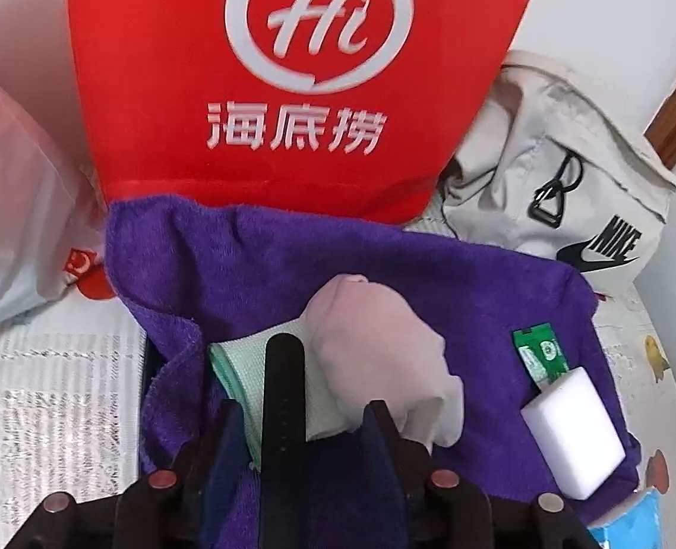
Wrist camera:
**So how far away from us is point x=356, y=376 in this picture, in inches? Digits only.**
6.1

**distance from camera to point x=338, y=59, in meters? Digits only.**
0.155

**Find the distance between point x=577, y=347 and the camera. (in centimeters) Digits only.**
26.1

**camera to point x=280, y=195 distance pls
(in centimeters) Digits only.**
21.8

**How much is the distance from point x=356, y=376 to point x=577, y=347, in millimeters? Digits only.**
227

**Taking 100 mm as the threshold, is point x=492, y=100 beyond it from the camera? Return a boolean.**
true

